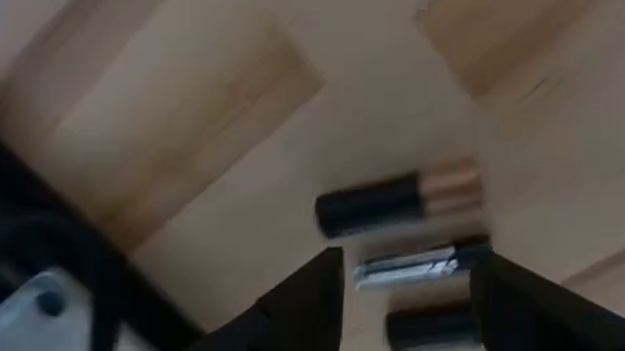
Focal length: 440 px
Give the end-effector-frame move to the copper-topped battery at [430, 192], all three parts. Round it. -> right by 1 cm, then up by 1 cm, then forward by 2 cm
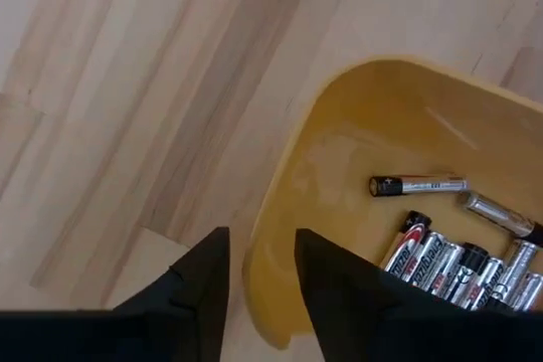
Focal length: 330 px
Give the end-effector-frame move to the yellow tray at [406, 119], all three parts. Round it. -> right by 7 cm, then up by 3 cm, then forward by 5 cm
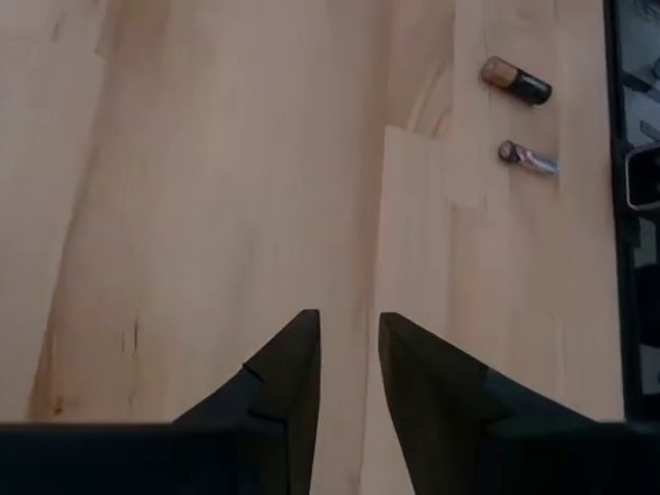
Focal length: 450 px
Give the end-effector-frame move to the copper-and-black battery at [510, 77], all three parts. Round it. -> right by 12 cm, then up by 6 cm, then forward by 21 cm
